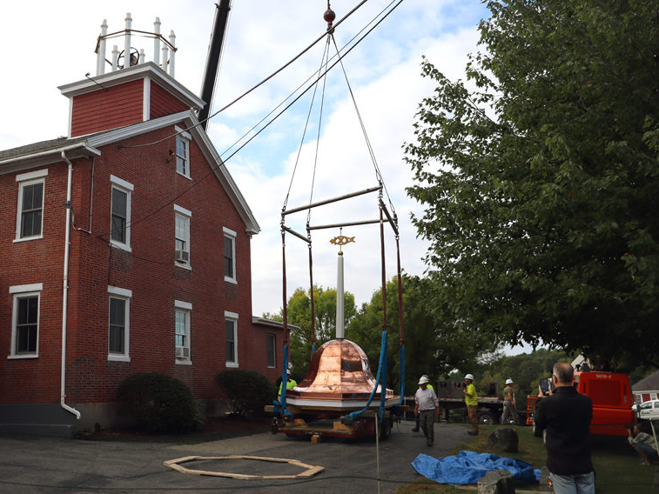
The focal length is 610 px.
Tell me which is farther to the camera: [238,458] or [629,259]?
[238,458]

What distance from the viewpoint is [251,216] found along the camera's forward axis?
2646cm

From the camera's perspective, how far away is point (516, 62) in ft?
43.8

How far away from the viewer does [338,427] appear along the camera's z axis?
50.4 feet

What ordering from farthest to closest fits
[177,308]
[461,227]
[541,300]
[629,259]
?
[177,308]
[461,227]
[541,300]
[629,259]

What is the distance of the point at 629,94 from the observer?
37.5 ft

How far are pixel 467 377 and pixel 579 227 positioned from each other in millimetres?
8374

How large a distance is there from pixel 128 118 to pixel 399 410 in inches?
559

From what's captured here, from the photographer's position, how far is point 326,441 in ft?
52.9

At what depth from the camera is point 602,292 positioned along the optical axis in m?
11.0

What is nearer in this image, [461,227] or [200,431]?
[461,227]

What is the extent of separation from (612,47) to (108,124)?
1775 cm

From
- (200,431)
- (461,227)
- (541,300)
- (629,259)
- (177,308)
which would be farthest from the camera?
(177,308)

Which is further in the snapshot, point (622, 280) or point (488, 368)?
point (488, 368)

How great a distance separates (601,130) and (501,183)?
2.24 m

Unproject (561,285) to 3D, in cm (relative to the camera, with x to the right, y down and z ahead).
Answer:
(430, 72, 1133)

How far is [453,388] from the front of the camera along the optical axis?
30495mm

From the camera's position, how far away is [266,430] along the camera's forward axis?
19423 millimetres

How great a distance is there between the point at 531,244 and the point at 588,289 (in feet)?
7.09

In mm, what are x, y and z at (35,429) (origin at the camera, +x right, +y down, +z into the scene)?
(-7750, 4804, 16146)

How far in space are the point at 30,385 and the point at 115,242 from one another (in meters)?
4.63

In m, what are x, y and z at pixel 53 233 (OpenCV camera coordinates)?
(-7.78, -0.38, 17.29)

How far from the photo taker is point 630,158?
1075cm
